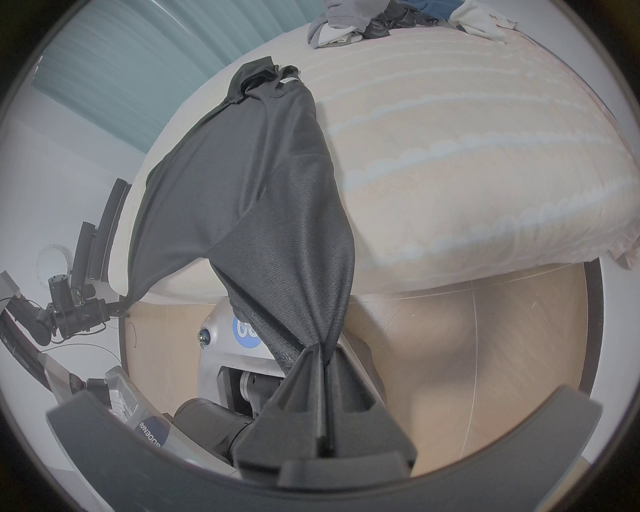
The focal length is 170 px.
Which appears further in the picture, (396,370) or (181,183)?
(396,370)

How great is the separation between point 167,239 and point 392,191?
0.316 m

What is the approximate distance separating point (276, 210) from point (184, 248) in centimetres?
15.7

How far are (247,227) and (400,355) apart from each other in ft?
1.692

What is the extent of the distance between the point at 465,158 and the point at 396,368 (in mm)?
527

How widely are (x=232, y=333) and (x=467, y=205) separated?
1.437ft

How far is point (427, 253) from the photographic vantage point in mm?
119

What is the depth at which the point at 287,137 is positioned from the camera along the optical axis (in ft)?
0.471

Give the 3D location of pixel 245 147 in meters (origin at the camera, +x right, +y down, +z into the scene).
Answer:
(-0.094, -0.138, 0.188)

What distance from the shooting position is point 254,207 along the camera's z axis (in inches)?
6.13

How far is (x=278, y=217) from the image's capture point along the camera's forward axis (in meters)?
0.135

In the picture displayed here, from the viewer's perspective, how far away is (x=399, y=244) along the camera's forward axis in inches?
4.80

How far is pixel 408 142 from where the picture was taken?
0.402 ft

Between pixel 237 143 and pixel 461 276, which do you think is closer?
pixel 461 276

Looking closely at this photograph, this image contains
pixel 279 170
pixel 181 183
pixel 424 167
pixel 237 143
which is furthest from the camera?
pixel 181 183

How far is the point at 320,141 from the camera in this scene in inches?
5.59

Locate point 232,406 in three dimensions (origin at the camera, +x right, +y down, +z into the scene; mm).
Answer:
(-219, 377, 317)

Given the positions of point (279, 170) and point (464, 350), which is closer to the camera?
point (279, 170)

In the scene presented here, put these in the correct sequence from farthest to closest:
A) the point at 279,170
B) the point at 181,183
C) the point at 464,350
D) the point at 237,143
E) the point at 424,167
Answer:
the point at 464,350 > the point at 181,183 > the point at 237,143 > the point at 279,170 > the point at 424,167

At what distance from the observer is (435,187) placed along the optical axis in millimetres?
109

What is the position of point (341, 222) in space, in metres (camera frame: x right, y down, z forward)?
(0.016, -0.024, 0.122)

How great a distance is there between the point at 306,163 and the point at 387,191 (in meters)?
0.067

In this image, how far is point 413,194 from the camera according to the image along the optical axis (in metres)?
0.115
